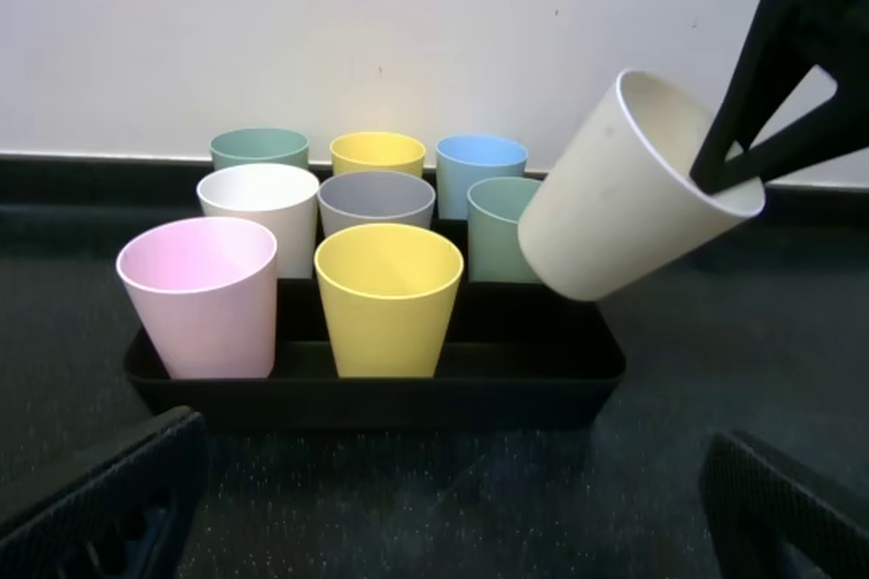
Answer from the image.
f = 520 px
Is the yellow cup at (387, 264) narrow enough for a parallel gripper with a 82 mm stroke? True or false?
True
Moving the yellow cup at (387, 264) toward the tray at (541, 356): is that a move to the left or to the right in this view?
Right
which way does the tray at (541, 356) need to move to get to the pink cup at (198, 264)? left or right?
Left
